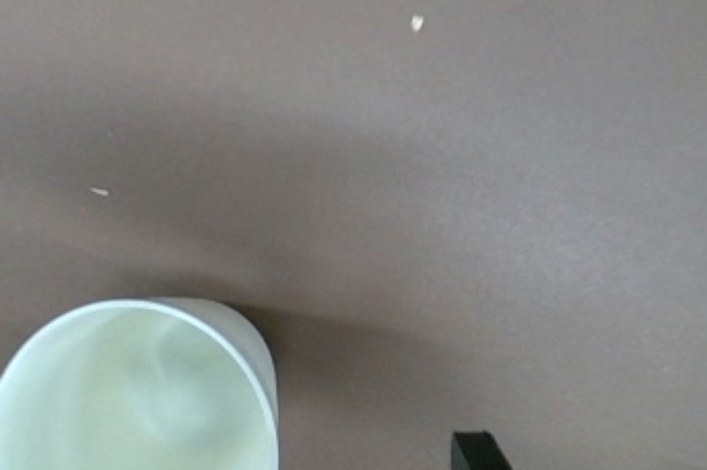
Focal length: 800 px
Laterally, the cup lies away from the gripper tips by 3.5 cm left.
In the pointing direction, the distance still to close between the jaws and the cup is 10.7 cm.
